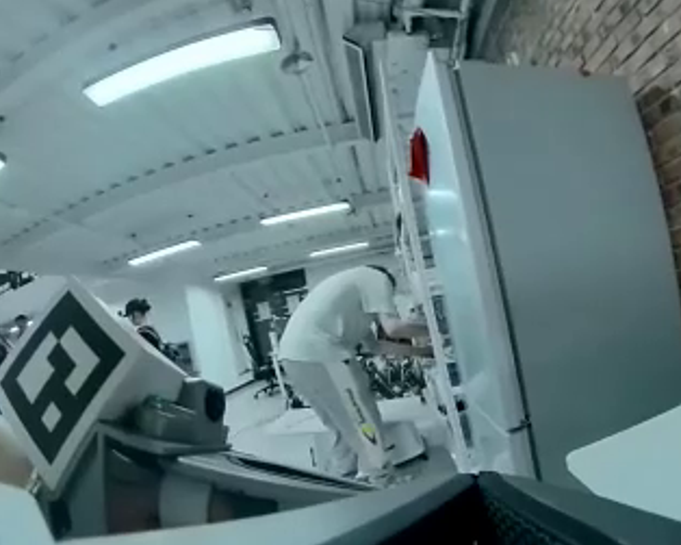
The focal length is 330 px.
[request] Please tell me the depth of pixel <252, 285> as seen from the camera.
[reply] 12.9ft
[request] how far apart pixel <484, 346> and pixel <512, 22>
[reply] 5.3ft
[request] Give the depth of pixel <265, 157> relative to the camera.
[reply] 10.6ft
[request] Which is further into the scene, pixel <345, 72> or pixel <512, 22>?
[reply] pixel <345, 72>
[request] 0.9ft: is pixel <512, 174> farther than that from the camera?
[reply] yes
